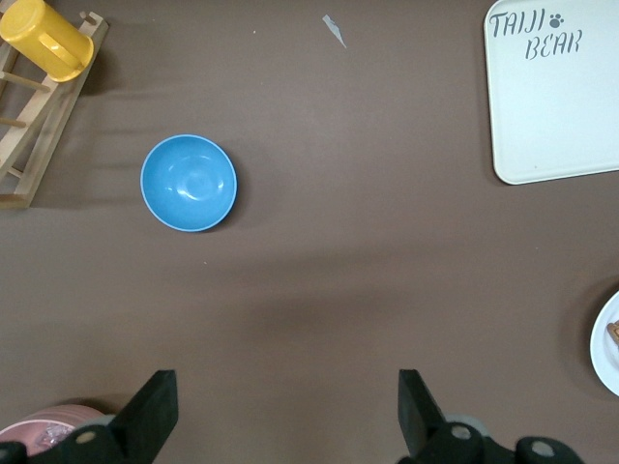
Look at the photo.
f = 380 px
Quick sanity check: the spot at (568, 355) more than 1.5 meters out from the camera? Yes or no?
No
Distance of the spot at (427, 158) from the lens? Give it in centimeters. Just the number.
56.5
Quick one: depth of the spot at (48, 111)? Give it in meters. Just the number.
0.514
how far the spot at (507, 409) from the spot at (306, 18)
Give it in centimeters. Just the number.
69.6
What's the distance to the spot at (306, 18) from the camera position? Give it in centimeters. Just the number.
53.8
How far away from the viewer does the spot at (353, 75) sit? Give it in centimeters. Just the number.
54.9
